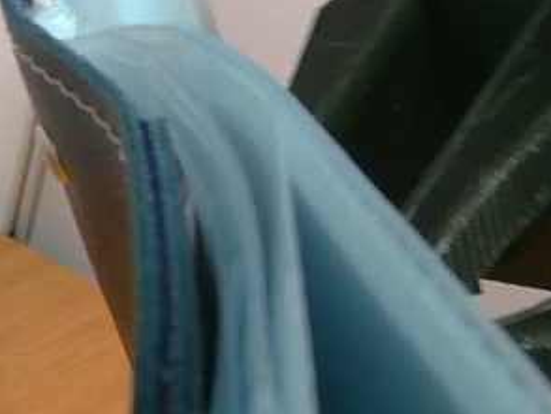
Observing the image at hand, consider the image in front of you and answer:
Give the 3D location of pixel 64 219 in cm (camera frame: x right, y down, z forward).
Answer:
(-26.1, 1.5, 89.3)

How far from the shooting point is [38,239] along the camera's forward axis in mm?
913

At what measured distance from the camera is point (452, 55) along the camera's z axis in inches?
5.63

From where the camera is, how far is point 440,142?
0.495ft

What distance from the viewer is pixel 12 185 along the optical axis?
34.61 inches

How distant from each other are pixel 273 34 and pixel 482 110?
26.85 inches

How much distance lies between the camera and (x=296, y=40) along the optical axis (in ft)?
2.488

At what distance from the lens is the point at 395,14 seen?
5.39 inches

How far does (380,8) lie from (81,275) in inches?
30.06

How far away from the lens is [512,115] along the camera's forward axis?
0.101 meters

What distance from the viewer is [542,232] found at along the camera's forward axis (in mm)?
145

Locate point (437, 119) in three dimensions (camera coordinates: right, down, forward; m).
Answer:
(0.031, -0.017, 0.149)

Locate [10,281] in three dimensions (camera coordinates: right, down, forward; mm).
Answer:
(-294, 82, 787)

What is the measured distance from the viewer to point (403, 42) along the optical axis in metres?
0.138
